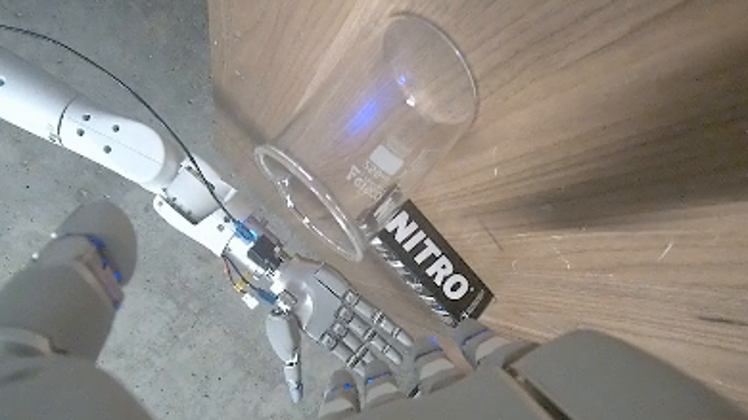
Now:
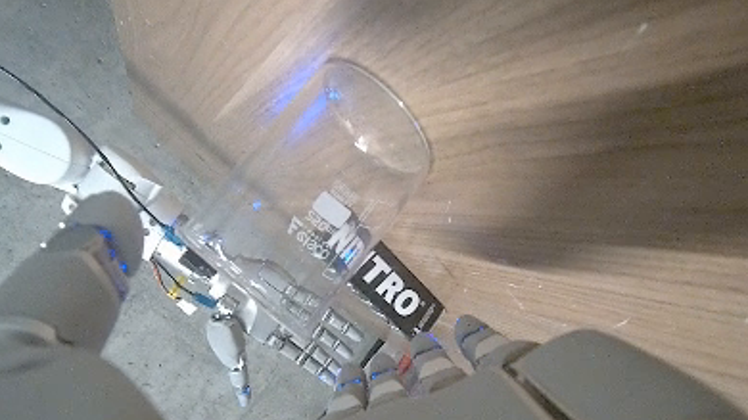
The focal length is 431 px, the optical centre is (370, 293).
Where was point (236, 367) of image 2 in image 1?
[291, 361]
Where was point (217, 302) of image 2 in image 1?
[277, 297]
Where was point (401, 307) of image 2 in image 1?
[451, 291]
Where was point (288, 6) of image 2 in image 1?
out of view
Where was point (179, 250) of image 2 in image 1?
[247, 245]
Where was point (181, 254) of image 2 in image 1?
[248, 249]
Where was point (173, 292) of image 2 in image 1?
[239, 286]
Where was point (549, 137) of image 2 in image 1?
[580, 34]
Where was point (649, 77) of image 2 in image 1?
out of view
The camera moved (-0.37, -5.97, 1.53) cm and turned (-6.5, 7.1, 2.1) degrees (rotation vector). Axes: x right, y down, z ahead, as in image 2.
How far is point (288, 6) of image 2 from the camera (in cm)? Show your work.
In image 1: out of view, so can't triangulate
Depth by eye ≈ 17.7 cm
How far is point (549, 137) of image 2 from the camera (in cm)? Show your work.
In image 1: (580, 34)
Lens distortion: small, but non-square pixels can throw off triangulation
Depth by eye ≈ 13.6 cm
